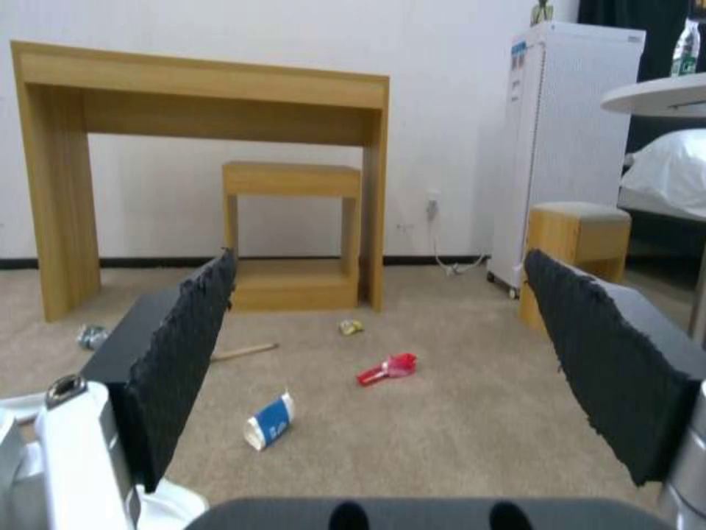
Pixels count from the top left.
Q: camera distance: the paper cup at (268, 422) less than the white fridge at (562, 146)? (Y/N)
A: Y
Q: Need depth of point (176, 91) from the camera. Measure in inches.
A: ~53.4 in
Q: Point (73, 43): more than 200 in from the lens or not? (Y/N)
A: N
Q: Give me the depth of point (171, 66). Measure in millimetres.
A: ~1341 mm
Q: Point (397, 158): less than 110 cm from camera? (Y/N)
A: N
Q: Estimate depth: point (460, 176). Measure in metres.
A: ~2.312 m
